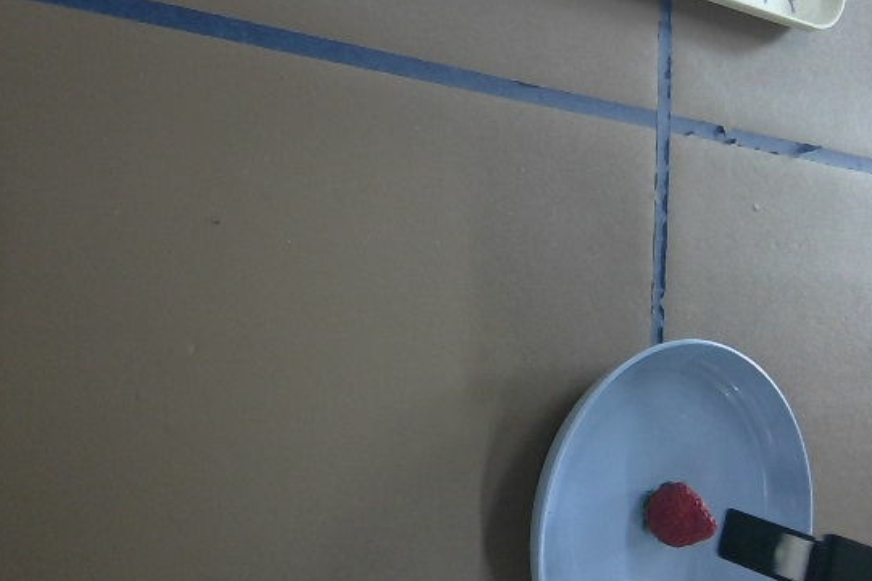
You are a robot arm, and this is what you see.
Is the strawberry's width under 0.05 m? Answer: yes
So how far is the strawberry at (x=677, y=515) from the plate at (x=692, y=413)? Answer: About 0.061 m, straight-line.
